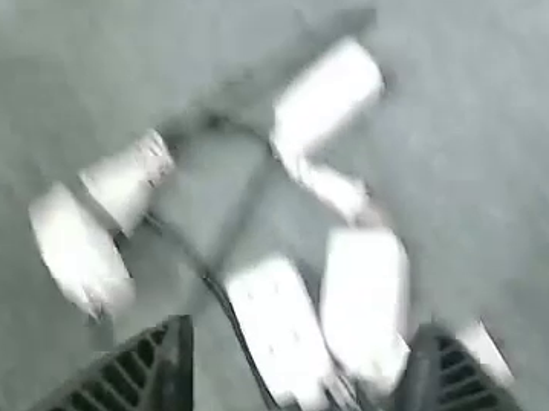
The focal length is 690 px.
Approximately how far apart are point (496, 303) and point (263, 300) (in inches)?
4.23

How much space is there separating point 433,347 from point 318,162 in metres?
0.216

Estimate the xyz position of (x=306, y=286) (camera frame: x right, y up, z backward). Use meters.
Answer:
(0.015, -0.037, -0.312)

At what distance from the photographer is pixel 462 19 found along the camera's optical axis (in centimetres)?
34.9

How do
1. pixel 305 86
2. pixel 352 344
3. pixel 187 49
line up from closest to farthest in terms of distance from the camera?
pixel 352 344
pixel 305 86
pixel 187 49

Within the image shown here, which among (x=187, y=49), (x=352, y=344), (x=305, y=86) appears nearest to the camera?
(x=352, y=344)

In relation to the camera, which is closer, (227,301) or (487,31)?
(227,301)

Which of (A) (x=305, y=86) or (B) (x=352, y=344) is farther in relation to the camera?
(A) (x=305, y=86)

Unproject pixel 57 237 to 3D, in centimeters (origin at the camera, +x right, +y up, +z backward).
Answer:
(-9.3, -1.4, -29.1)

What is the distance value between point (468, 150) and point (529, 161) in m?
0.029

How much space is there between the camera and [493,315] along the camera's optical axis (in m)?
0.312

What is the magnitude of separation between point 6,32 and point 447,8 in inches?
8.54

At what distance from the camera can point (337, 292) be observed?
293 mm

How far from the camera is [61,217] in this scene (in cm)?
29.6

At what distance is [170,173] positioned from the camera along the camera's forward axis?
12.68 inches

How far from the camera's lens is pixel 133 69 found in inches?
13.15

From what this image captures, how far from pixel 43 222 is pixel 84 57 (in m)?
0.085

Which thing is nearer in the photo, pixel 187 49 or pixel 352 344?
pixel 352 344

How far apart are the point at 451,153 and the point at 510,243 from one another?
0.163 feet

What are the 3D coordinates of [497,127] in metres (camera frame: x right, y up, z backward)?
(0.106, 0.037, -0.335)

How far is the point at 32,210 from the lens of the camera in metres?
0.315

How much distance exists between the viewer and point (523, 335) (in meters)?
0.310

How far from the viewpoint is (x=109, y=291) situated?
298mm
